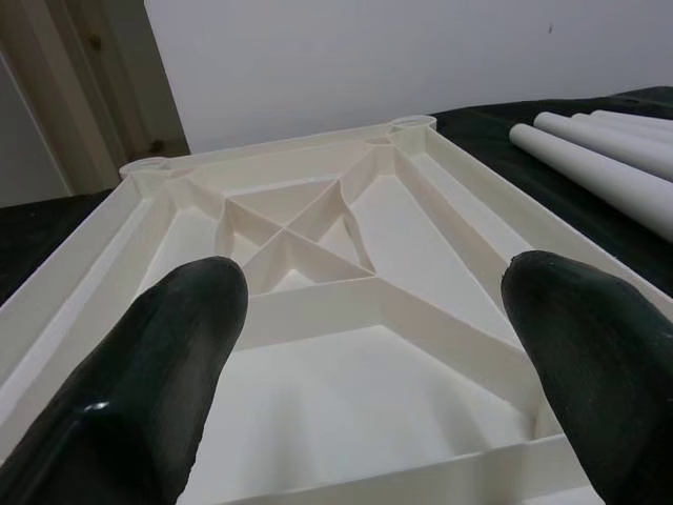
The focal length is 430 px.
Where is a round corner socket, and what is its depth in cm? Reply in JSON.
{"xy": [158, 163], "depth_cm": 44.7}
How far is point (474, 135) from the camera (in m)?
0.47
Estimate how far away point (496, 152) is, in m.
0.42
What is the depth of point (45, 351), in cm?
20.8
